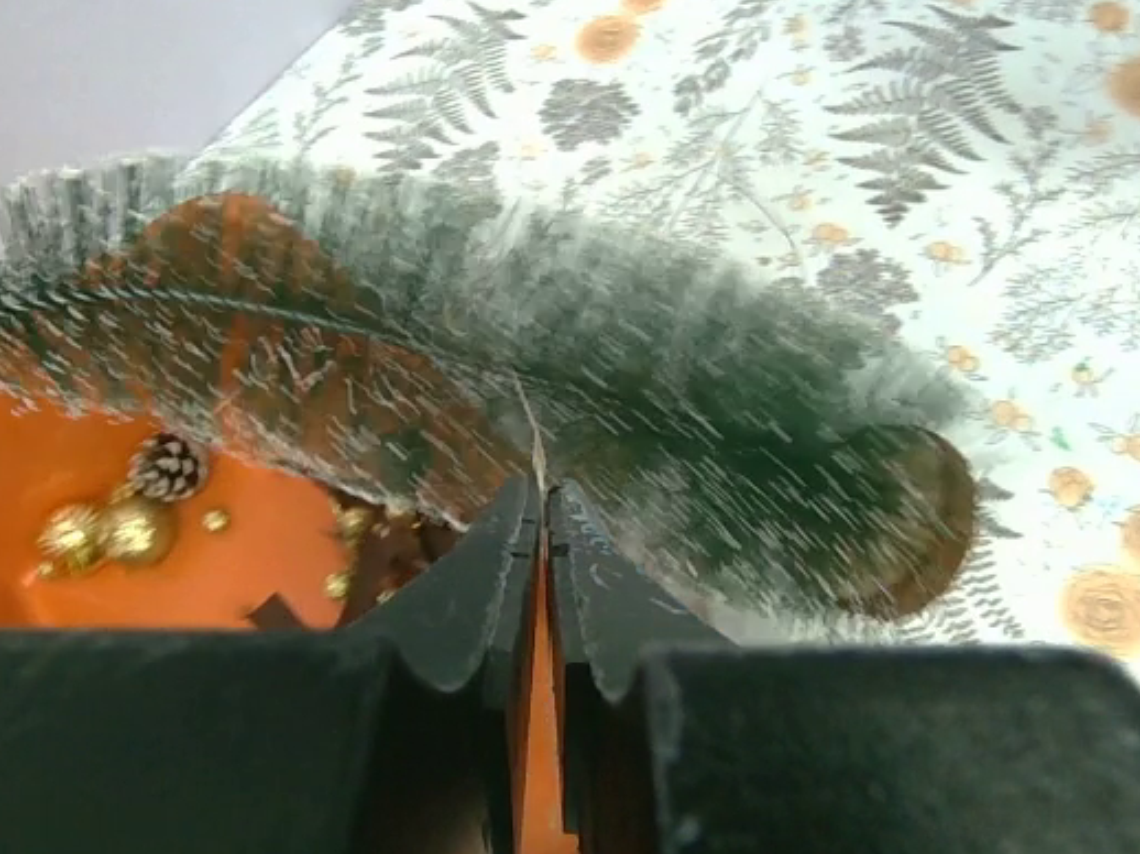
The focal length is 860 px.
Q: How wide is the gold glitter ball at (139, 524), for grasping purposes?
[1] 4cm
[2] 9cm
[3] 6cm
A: [1] 4cm
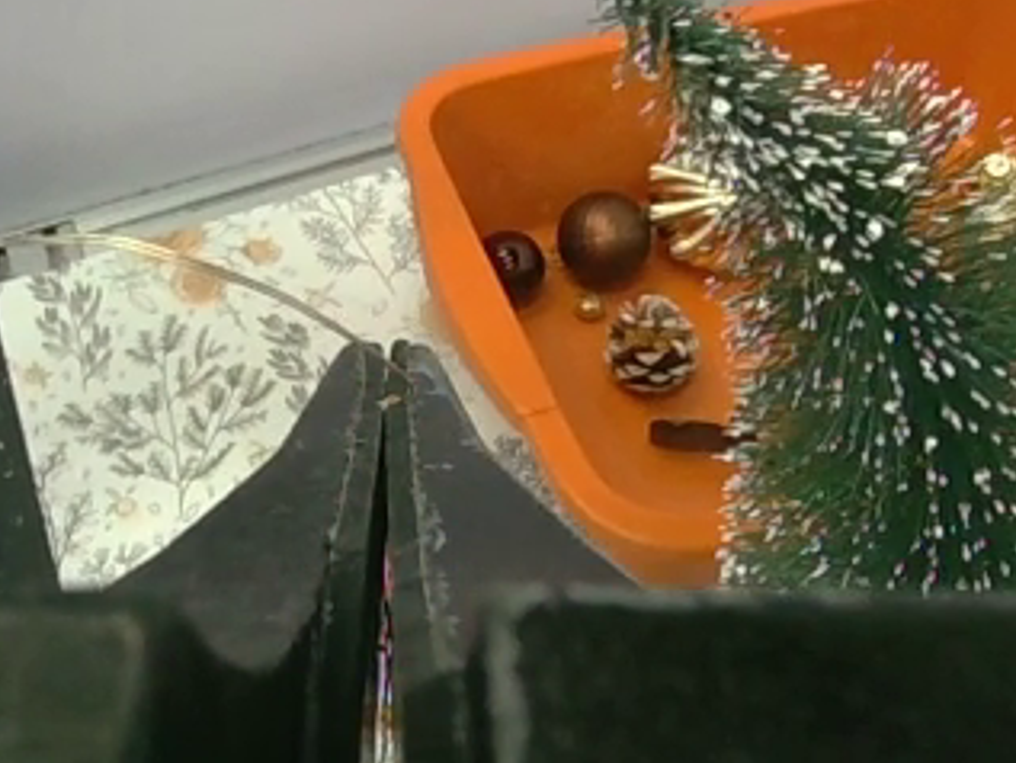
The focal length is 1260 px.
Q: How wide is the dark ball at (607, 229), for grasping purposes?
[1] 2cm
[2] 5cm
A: [2] 5cm
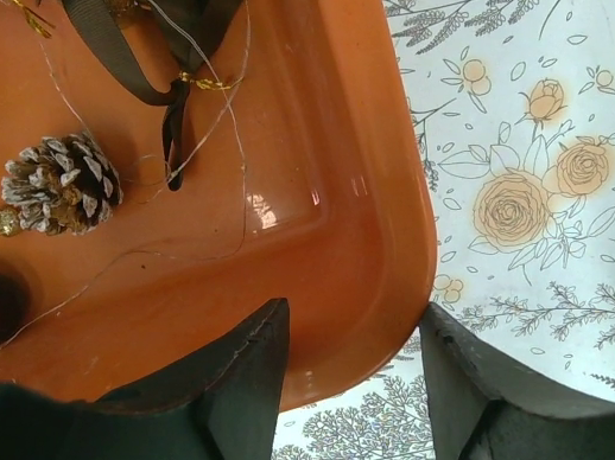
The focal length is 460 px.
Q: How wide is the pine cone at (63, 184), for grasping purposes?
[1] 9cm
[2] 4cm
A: [2] 4cm
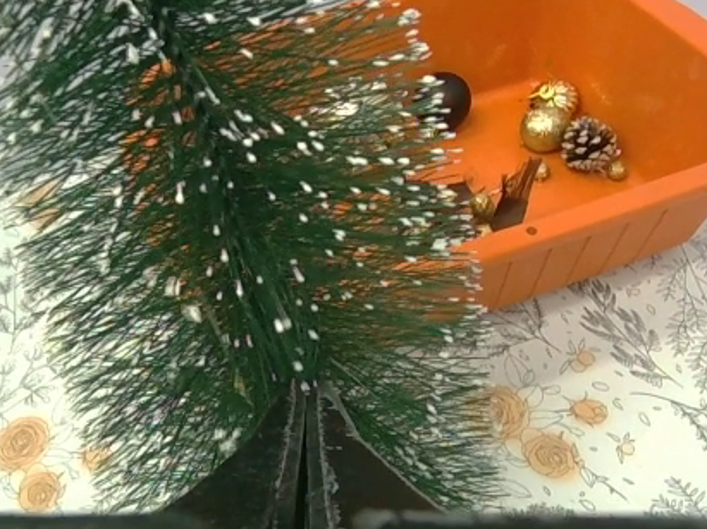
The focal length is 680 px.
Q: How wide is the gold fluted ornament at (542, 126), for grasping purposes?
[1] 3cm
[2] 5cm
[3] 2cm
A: [1] 3cm
